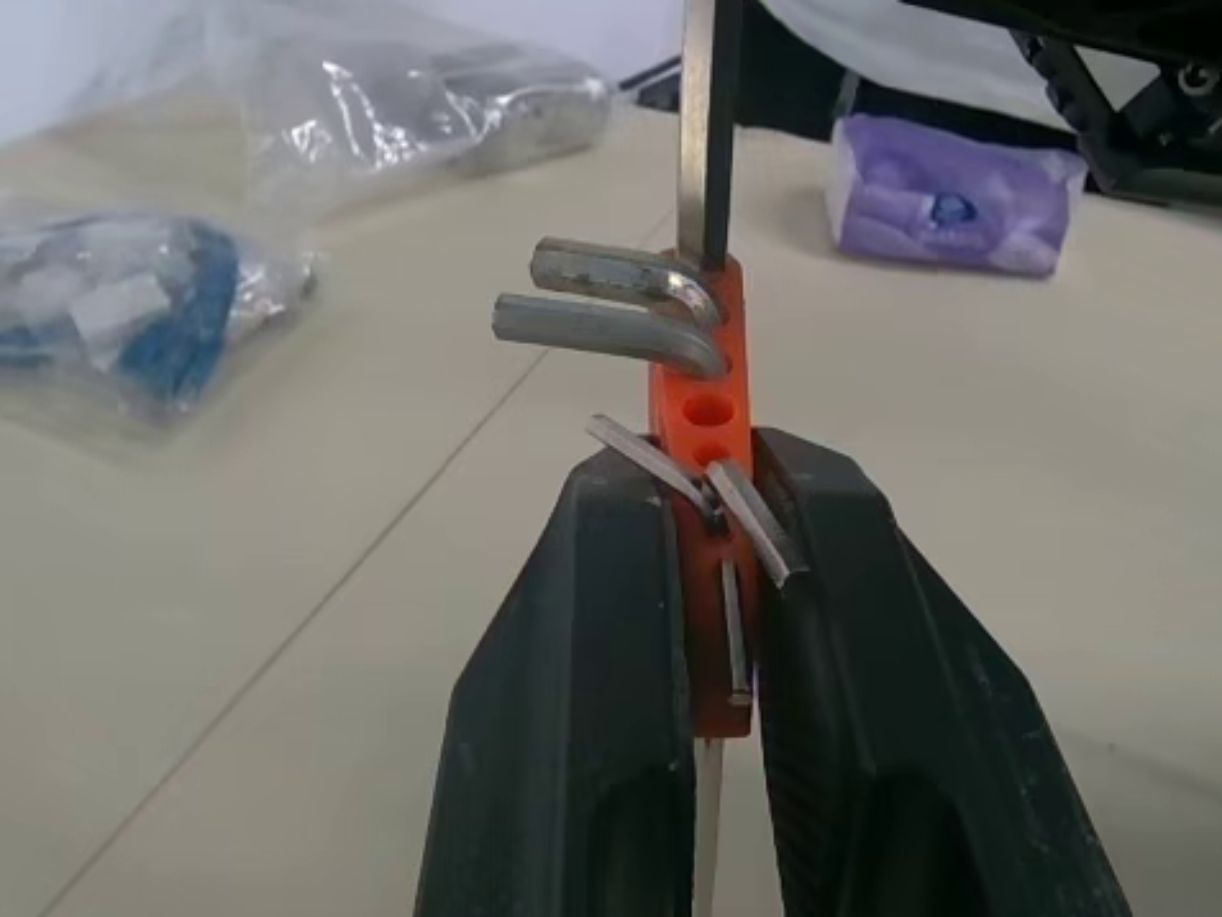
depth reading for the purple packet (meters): 0.558
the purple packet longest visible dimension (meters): 0.129
